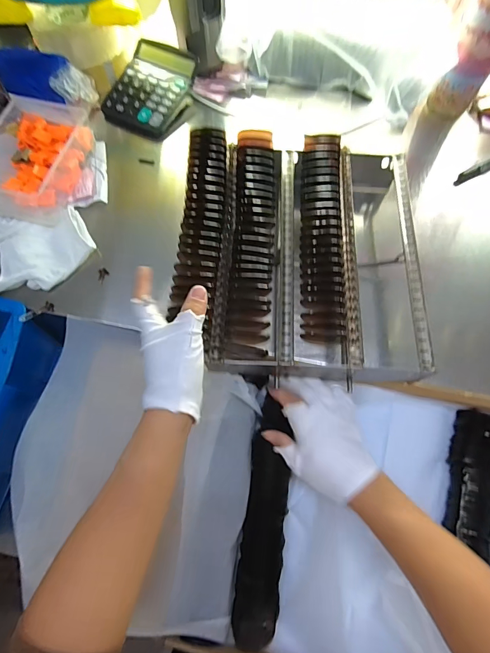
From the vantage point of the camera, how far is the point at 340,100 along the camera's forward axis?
26.44 inches

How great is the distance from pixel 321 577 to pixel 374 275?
40.0cm

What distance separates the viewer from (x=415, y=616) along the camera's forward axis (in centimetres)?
39.3

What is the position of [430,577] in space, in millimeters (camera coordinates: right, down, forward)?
(168, 227, 336)

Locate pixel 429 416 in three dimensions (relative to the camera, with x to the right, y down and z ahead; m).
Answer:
(0.239, 0.117, 0.480)

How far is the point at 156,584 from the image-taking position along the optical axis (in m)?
0.37

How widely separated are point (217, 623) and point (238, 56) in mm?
797

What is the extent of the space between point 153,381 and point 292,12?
0.72m

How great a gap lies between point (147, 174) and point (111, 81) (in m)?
0.20

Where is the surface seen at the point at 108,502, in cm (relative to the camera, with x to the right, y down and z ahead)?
(-10.8, 14.0, 29.5)

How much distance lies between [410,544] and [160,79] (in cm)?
73.1

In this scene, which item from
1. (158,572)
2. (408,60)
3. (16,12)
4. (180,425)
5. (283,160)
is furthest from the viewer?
(408,60)

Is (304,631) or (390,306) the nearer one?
(304,631)

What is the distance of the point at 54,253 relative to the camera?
49.4cm

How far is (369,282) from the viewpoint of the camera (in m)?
0.56

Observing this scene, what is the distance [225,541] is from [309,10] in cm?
85.2

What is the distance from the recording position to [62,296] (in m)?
0.49

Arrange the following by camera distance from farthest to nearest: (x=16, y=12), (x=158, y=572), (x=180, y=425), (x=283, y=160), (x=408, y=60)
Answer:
1. (x=408, y=60)
2. (x=16, y=12)
3. (x=283, y=160)
4. (x=158, y=572)
5. (x=180, y=425)

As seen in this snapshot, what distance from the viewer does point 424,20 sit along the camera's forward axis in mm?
626

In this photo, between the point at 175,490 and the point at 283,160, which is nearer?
the point at 175,490

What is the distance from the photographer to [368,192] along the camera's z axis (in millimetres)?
591

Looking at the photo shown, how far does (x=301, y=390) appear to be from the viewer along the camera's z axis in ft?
1.41

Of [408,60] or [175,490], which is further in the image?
[408,60]
